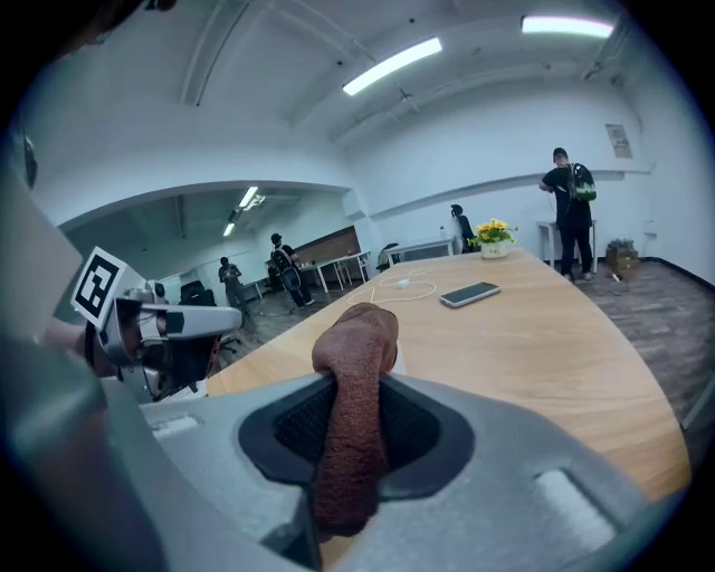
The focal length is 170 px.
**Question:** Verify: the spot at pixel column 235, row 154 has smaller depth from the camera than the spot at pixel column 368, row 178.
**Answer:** yep

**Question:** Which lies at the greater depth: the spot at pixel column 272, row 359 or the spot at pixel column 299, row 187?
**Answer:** spot at pixel column 299, row 187

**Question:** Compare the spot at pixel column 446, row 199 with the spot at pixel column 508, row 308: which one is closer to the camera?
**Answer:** spot at pixel column 508, row 308

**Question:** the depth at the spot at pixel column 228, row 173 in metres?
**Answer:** 1.43

